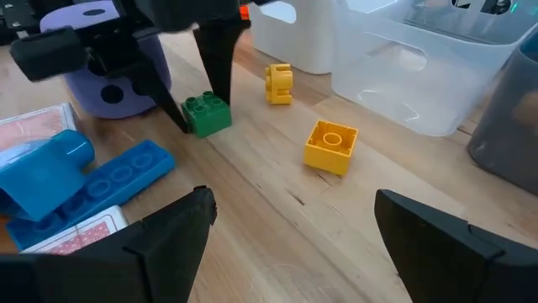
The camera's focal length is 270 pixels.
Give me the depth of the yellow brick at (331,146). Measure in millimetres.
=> 193
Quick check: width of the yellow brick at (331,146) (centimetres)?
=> 3.2
